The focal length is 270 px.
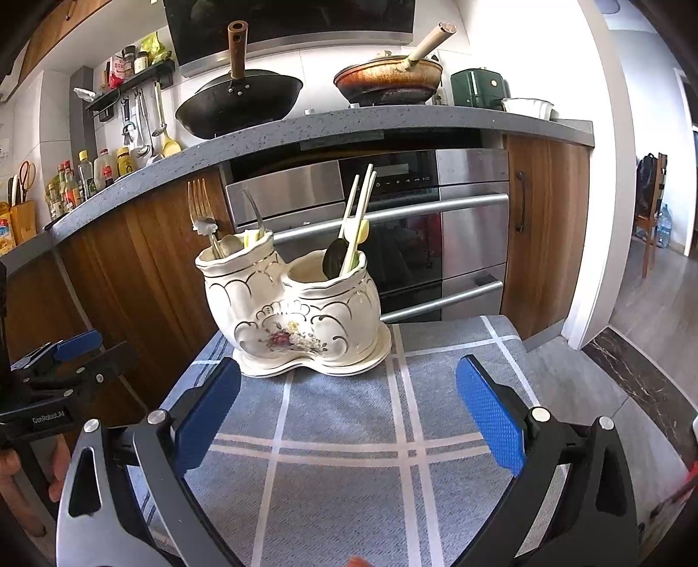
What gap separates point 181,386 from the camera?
0.285 m

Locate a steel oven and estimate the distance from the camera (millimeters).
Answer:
(436, 244), 533 millimeters

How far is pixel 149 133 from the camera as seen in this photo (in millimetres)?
674

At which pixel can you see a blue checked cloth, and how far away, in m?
(349, 436), 0.210 m

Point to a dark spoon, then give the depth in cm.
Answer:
(336, 257), 26.0 cm

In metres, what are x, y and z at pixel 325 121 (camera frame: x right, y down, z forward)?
(-0.032, -0.259, 0.366)

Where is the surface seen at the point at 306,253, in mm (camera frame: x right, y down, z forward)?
(-70, -60, 484)

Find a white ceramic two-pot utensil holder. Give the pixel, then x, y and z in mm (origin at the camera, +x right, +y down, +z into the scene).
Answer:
(301,313), at (-38, 24, 230)

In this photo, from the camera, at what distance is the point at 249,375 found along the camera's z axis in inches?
10.56

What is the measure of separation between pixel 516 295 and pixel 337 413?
65.6 cm

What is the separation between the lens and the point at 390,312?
1.774ft

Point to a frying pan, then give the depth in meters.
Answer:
(388, 76), 0.508 meters

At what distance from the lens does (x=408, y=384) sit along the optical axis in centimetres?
25.0

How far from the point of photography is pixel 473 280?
59.2 centimetres

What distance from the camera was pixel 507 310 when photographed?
2.197ft

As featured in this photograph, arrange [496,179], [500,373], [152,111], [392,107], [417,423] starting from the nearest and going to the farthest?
[417,423]
[500,373]
[392,107]
[496,179]
[152,111]

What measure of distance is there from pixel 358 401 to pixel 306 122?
1.286 feet

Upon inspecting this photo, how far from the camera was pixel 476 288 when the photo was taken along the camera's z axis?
1.854 feet

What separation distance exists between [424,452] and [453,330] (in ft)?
0.536

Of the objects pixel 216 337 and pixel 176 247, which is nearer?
pixel 216 337

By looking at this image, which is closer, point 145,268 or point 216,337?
point 216,337

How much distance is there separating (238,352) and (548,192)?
30.94 inches
